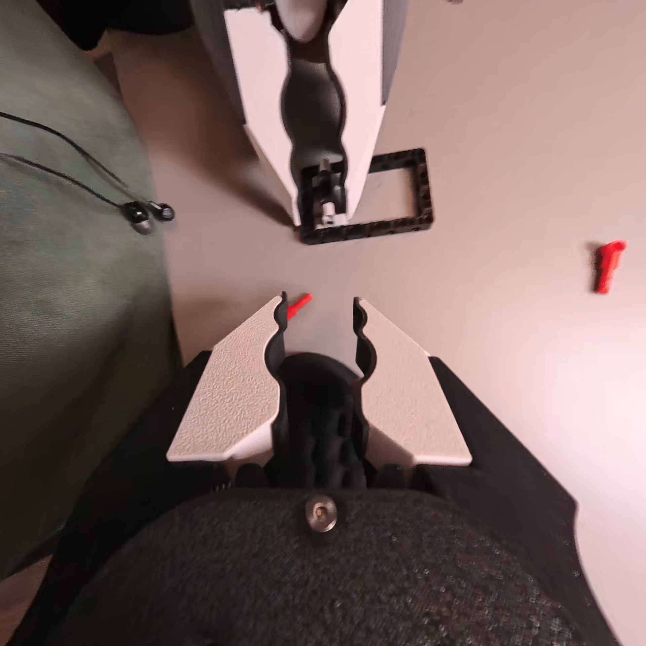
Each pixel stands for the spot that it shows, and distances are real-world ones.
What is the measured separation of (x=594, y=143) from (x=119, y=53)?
390mm

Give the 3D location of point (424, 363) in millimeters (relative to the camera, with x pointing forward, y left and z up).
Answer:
(90, -33, -13)

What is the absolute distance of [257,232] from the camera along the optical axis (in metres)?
0.205

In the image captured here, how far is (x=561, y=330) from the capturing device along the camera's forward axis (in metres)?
0.164

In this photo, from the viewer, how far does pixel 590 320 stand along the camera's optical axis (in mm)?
162

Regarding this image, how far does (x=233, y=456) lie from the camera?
0.063 metres

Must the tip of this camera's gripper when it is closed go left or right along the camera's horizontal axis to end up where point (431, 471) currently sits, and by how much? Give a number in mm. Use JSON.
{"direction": "right", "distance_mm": 24}

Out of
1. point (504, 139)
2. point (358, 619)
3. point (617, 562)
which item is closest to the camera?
point (358, 619)

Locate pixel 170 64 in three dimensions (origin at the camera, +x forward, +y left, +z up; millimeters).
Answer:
(237, 134, 227)

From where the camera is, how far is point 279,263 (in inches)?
7.85

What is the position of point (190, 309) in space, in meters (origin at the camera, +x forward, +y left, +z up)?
(0.207, 0.101, 0.011)

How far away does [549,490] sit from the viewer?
0.501 ft

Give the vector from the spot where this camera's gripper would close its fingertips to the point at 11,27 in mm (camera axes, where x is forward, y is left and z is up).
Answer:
(11, 188, 164)

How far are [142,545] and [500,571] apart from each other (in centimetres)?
5.8

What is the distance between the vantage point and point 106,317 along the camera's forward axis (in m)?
0.174

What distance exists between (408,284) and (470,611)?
0.533 feet

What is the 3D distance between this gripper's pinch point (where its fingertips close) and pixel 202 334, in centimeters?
10.5

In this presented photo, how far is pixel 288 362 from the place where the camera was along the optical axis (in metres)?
0.177

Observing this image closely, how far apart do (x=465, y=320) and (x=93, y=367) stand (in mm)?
236

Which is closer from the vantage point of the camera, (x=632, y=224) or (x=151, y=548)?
(x=151, y=548)

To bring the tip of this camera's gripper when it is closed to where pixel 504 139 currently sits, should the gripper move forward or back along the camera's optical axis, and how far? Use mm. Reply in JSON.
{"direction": "forward", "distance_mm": 31}

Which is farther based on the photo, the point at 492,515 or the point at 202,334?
the point at 202,334

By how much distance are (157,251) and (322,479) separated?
0.202 m

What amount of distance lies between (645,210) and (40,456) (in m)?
0.378

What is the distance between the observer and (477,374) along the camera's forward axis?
16.9cm

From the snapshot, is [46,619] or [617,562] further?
[617,562]

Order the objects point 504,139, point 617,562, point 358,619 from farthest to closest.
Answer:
point 504,139, point 617,562, point 358,619
